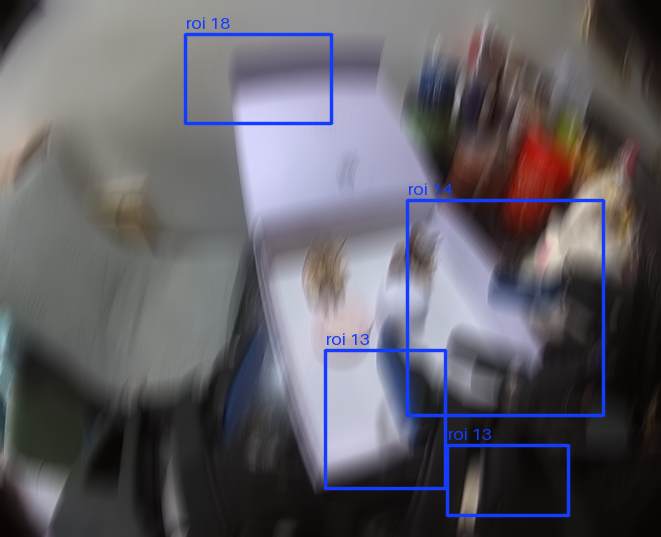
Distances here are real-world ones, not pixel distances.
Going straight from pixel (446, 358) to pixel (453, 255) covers 12cm.
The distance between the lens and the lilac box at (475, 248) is 24cm.
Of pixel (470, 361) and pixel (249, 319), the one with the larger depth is pixel (249, 319).
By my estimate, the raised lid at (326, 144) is 27cm from the camera.
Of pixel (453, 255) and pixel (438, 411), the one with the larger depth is pixel (453, 255).
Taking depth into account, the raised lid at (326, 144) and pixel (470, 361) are 26cm apart.
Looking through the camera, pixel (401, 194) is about 27cm away.
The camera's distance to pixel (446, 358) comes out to 22cm.
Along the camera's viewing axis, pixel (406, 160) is 28cm out.
